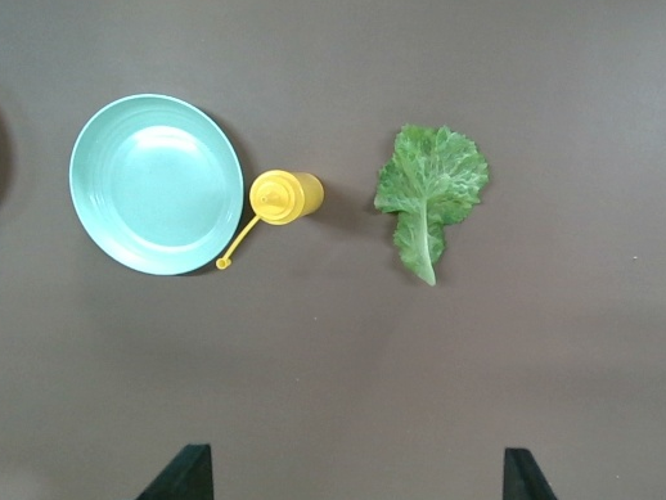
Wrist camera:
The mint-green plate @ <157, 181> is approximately 19.8 cm in width.
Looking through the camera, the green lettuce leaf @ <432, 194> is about 54.7 cm away.
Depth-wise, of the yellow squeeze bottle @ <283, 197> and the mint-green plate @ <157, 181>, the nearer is the yellow squeeze bottle.
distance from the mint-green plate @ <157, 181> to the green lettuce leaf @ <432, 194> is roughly 31.8 cm
